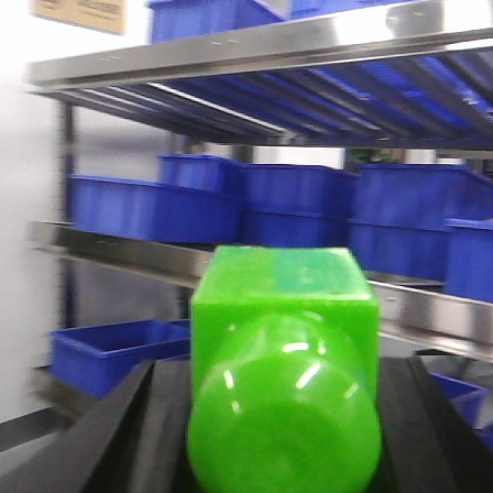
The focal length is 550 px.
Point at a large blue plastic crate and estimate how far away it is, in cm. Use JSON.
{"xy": [141, 209], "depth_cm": 163.7}
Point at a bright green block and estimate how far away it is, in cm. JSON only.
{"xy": [285, 440], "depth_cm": 8.1}
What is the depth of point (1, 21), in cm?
204.1
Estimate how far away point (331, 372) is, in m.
0.083
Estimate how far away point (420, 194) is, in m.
1.427
